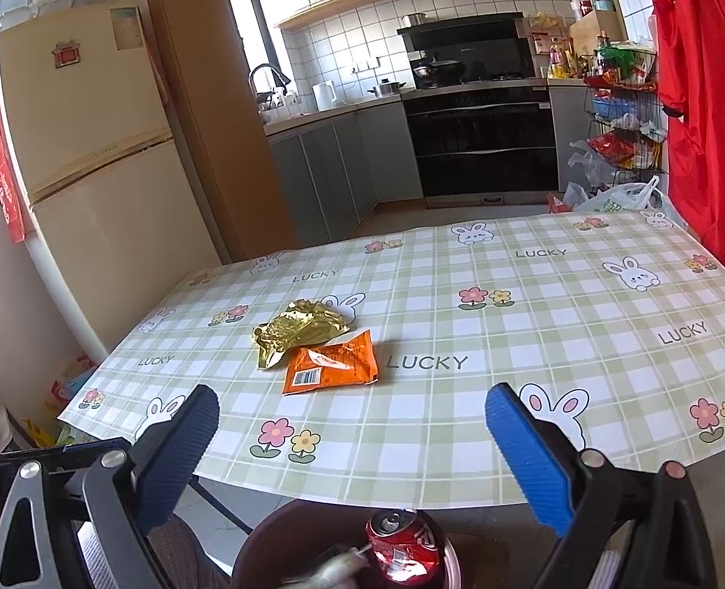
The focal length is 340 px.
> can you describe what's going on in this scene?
a gripper with two blue-padded fingers is in front of a table with a green and white checked cloth, where a gold foil wrapper and an orange packet are lying. below the table edge there's a bin with a red can in it. behind the table is a kitchen with grey cabinets, a black stove and a fridge on the left.
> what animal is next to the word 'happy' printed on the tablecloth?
it says 'lucky', and the animals are bunnies
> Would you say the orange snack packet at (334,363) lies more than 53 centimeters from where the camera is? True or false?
false
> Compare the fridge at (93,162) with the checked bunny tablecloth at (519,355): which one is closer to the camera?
checked bunny tablecloth
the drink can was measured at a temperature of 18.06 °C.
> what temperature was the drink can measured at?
the can was measured at 18.06 °C.
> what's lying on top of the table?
a gold foil wrapper and an orange packet
